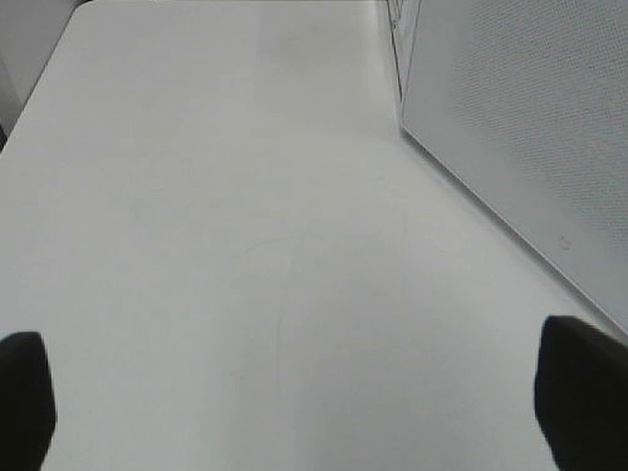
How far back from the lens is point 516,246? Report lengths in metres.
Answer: roughly 0.464 metres
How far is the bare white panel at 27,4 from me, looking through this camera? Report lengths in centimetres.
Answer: roughly 56.7 centimetres
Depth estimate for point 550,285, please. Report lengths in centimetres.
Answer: roughly 44.3 centimetres
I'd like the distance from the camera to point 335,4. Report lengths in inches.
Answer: roughly 26.6 inches
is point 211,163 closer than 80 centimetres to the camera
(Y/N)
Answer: Y
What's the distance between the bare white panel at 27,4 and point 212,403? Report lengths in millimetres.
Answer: roughly 423 millimetres
